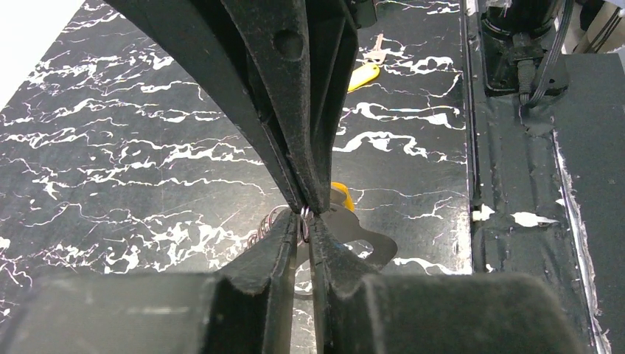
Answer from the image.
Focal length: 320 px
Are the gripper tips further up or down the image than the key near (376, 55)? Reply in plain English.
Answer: The gripper tips are further down in the image.
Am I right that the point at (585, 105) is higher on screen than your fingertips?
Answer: Yes.
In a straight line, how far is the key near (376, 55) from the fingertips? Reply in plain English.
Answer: Distance is 29.6cm.
